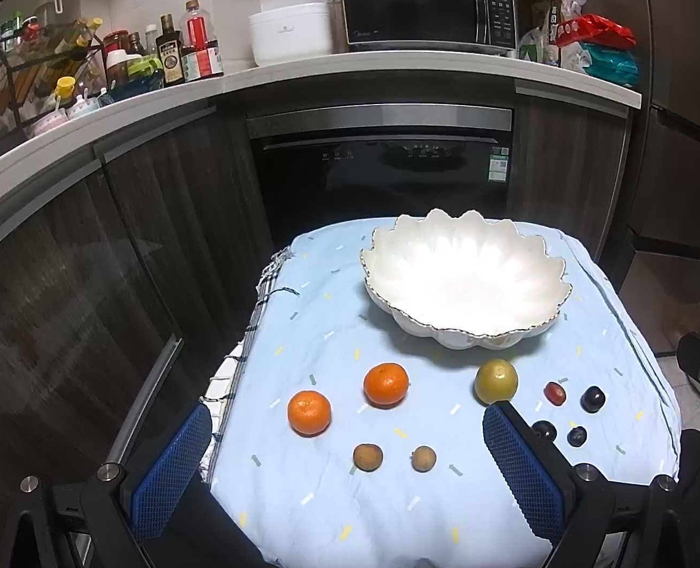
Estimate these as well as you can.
Operator: So how far away from us is the spot at pixel x=601, y=314 in this picture? [inches] Answer in JSON.
Robot: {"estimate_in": 15.1}
Operator: the camera and the spot at pixel x=161, y=394 less than 8 inches apart? Answer in JSON.
Robot: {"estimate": false}
Operator: what depth is the spot at pixel x=302, y=101 at
[inches] Answer in JSON.
Robot: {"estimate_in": 24.2}
Operator: Let me check the distance from the spot at pixel x=302, y=101 to the spot at pixel x=264, y=301. [inches] Answer in JSON.
Robot: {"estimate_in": 17.1}
